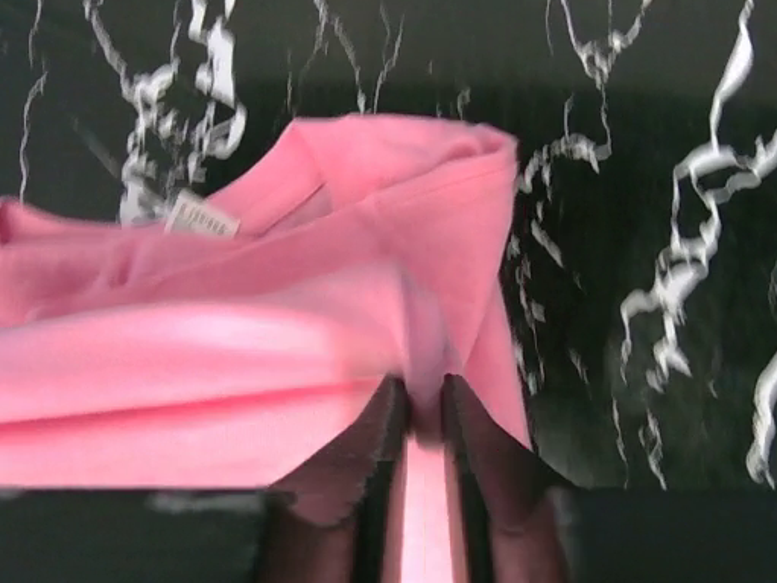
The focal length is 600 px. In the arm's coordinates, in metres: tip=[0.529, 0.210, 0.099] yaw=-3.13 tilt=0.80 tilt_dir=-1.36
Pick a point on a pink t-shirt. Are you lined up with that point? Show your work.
Pink t-shirt: at (215, 350)
Spot straight below the gripper: (430, 381)
Gap right in the image ≈ -0.061 m
Gap up in the image ≈ 0.007 m
Image right, in the arm's axes = (cos(yaw), sin(yaw)) = (cos(-3.13), sin(-3.13)) = (-1.000, -0.012)
Image up, in the arm's axes = (-sin(yaw), cos(yaw)) = (0.012, -1.000)
Move = gap right × image right + gap up × image up = -0.061 × (-1.000, -0.012) + 0.007 × (0.012, -1.000) = (0.061, -0.006) m
Goal = tip + move = (0.529, 0.210) + (0.061, -0.006) = (0.590, 0.204) m
Distance to move = √(0.061² + (-0.006)²) = 0.061 m
Lined up (within 0.02 m)? 0.061 ≥ 0.02, so no
